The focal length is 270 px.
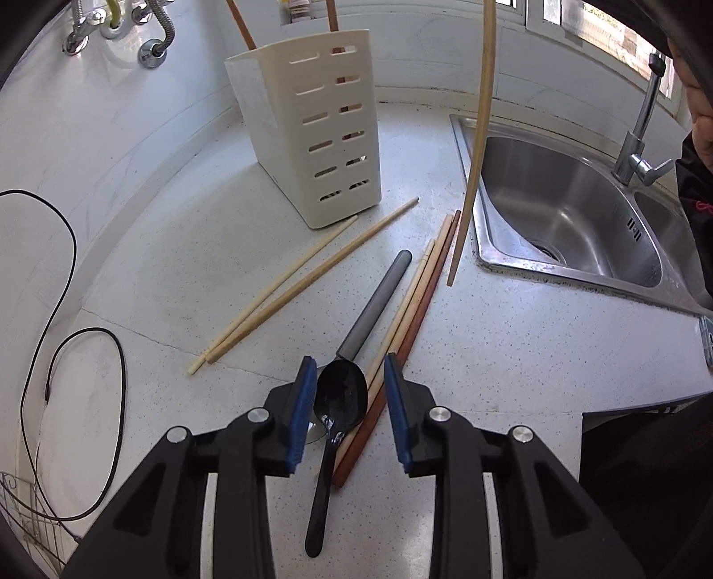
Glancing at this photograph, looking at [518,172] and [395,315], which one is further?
[518,172]

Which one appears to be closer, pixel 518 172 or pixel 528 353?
pixel 528 353

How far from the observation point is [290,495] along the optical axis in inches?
5.15

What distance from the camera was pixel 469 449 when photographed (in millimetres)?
61

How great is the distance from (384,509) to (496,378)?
0.11m

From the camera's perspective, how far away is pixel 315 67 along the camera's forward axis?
128mm

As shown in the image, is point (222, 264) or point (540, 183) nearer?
point (222, 264)

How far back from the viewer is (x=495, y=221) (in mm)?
249

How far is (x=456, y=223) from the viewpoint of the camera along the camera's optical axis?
235 mm

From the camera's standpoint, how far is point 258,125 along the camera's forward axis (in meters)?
0.22

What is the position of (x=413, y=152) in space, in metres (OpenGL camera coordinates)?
(0.080, 0.193, -0.319)

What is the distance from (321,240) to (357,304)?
76 millimetres

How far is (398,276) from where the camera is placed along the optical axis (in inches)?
8.24

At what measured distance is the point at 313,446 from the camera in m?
0.15

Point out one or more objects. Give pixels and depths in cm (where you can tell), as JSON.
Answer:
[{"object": "black spoon", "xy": [341, 397], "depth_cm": 14.5}, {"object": "grey handle", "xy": [379, 303], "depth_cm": 19.7}, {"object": "cream slotted utensil holder", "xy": [312, 129], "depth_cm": 16.5}, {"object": "tap", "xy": [630, 151]}, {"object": "steel sink", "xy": [566, 209], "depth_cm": 42.5}, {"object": "counter", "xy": [427, 167], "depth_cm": 29.6}]

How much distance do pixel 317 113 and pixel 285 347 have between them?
0.17 meters

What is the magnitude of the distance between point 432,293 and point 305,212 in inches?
5.02

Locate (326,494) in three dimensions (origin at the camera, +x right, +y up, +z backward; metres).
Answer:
(-0.015, -0.112, -0.129)
